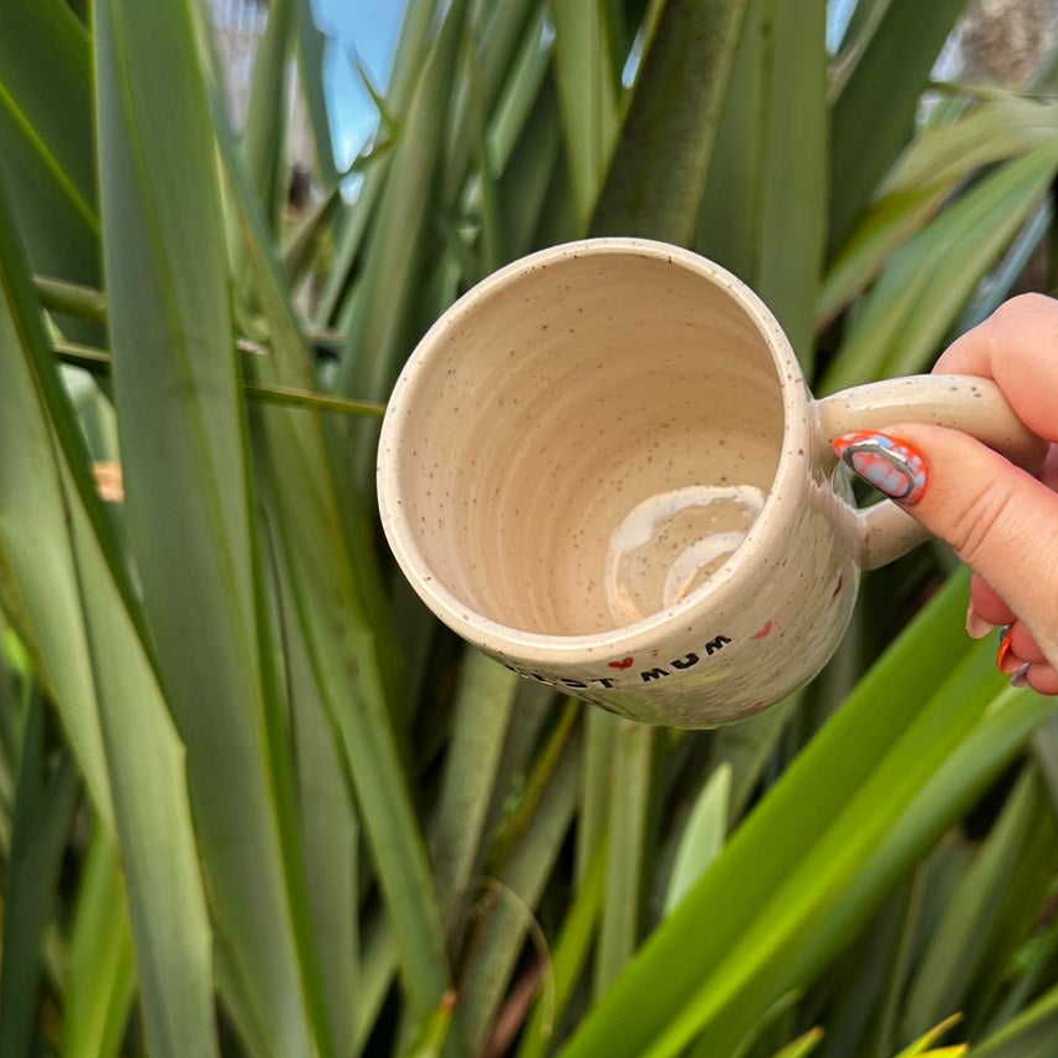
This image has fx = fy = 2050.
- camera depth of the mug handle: 14.9 in
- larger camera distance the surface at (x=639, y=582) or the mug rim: the surface at (x=639, y=582)
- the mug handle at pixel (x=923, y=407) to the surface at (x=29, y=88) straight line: 8.7 in
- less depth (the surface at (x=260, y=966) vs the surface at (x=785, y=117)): the surface at (x=260, y=966)
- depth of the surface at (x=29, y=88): 18.2 in
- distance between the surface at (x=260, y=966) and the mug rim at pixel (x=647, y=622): 5.6 in
